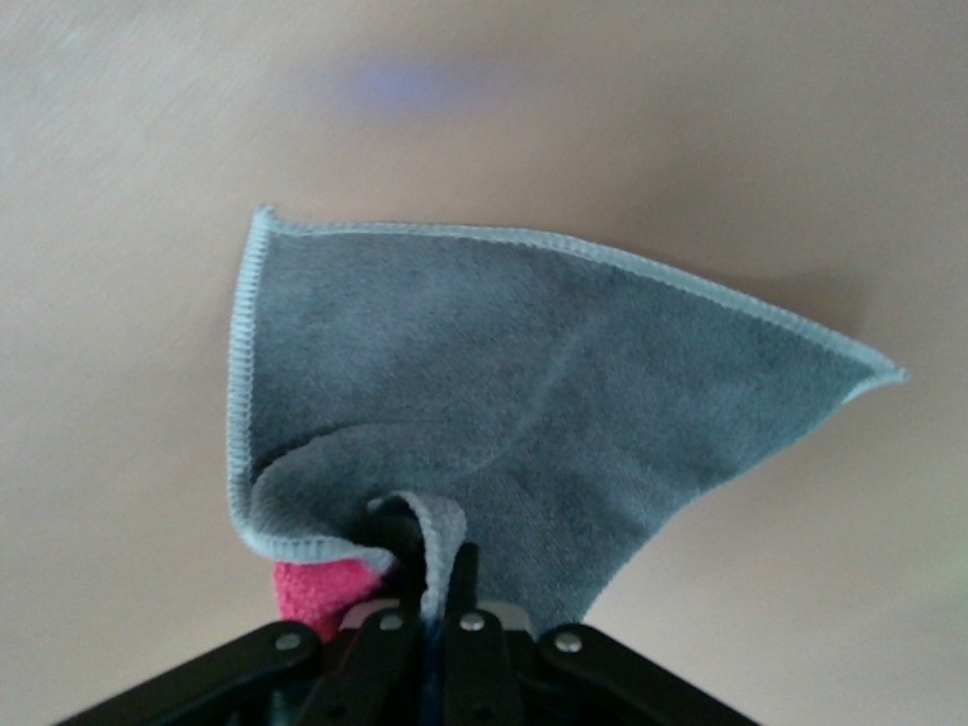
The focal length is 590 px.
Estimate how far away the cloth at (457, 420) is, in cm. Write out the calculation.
Physical span ≈ 19.1 cm
Endpoints: (228, 393), (762, 458)
Apparent span = √((762 - 228)² + (458 - 393)²) = 538 px
Distance from the camera = focal length · physical span / apparent span = 590 · 19.1 / 538 = 20.9 cm
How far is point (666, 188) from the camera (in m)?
0.191
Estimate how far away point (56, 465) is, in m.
0.207
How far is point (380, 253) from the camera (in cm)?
18.1
